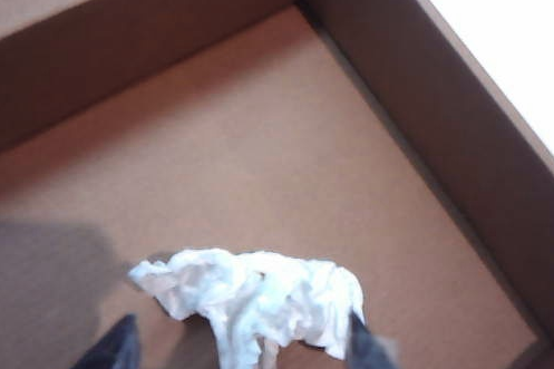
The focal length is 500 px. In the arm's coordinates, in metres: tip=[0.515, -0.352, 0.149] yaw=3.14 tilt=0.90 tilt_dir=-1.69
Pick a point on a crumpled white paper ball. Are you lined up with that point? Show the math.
Crumpled white paper ball: pixel (253, 299)
Spot straight below the gripper: (229, 335)
Offset right in the picture: about 0.007 m
Offset up in the picture: about 0.010 m
Picture right, in the arm's axes = (cos(yaw), sin(yaw)) = (cos(3.14), sin(3.14)) = (-1.000, 0.002)
Picture up, in the arm's axes = (-sin(yaw), cos(yaw)) = (-0.002, -1.000)
Move = offset right * picture right + offset up * picture up = 0.007 * (-1.000, 0.002) + 0.010 * (-0.002, -1.000) = (-0.007, -0.010) m
Target = tip + move = (0.515, -0.352) + (-0.007, -0.010) = (0.508, -0.362) m
Distance to move = sqrt((-0.007)^2 + (-0.010)^2) = 0.012 m
Lined up (within 0.02 m)? 0.012 < 0.02, so yes
